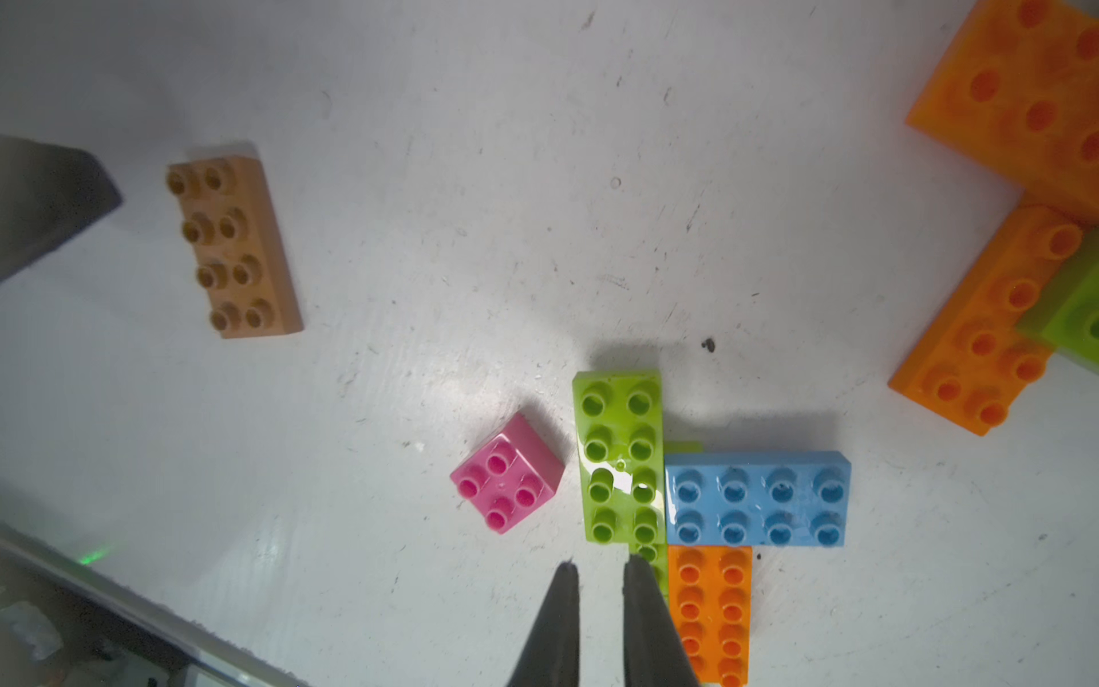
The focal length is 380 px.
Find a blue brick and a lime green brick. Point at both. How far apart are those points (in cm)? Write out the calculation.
Blue brick: at (756, 500), depth ~ 14.1 cm
Lime green brick: at (619, 458), depth ~ 14.4 cm
Difference in the image plane ~ 5.1 cm
Depth difference = 14.4 - 14.1 = 0.3 cm
Straight-line distance = sqrt(difference in the image plane**2 + depth difference**2) = sqrt(5.1**2 + 0.3**2) = 5.1 cm
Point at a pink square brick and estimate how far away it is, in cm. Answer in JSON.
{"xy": [507, 474], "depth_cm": 14.9}
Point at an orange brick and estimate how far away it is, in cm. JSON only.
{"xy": [710, 607], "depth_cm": 15.9}
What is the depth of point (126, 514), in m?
0.20
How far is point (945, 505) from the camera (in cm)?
14.8
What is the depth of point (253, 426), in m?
0.18
